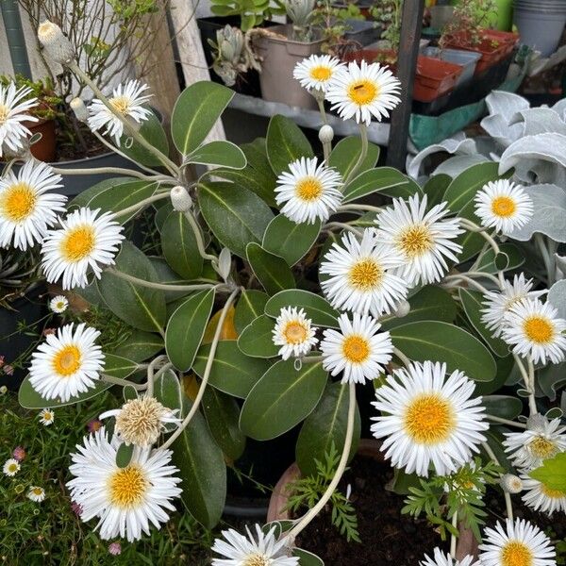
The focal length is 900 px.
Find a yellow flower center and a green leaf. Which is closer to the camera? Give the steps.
Yellow flower center: at (429, 419), depth ~ 48.2 cm
Green leaf: at (445, 348), depth ~ 59.1 cm
Compare the depths: 48.2 < 59.1
Closer: yellow flower center
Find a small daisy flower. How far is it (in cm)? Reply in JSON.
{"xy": [123, 487], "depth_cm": 48.6}
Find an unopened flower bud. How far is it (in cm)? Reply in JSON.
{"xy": [55, 42], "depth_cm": 52.8}
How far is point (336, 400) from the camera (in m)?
0.60
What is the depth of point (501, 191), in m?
0.60
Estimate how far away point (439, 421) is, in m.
0.48
